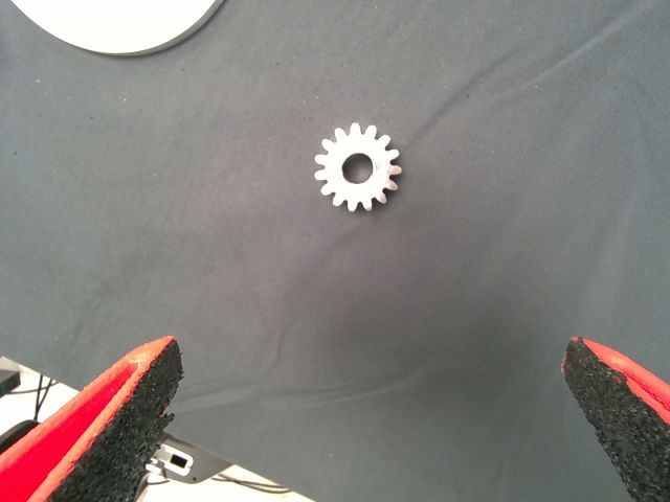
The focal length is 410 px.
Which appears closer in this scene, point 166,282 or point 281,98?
point 281,98

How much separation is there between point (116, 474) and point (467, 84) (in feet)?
0.691

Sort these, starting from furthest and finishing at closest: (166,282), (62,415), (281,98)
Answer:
(166,282), (281,98), (62,415)

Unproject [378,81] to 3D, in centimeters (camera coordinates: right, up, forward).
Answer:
(2.1, 9.0, 20.4)

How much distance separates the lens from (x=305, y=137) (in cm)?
21.3

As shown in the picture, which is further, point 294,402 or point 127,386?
point 294,402

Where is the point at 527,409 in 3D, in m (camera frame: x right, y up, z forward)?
(0.115, -0.092, 0.243)

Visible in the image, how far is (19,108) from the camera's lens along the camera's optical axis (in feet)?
0.710

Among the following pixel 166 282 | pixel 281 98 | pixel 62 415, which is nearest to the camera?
pixel 62 415

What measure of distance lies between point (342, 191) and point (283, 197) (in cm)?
4.1

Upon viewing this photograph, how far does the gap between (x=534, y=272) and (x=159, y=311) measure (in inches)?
8.60

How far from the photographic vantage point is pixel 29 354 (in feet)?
0.831

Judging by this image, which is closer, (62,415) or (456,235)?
(62,415)

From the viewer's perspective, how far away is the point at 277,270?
23.2 centimetres

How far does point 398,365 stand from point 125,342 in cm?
16.8

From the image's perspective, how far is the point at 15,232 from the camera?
23.4cm

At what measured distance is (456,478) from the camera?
0.259 m

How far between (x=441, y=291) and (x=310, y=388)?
10.0 cm

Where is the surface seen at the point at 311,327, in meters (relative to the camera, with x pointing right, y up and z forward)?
(-0.016, -0.041, 0.240)

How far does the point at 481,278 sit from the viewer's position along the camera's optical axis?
0.226 metres

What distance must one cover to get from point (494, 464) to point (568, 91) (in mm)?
223

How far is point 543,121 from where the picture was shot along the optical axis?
20.5cm

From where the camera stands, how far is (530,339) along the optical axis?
23.3cm
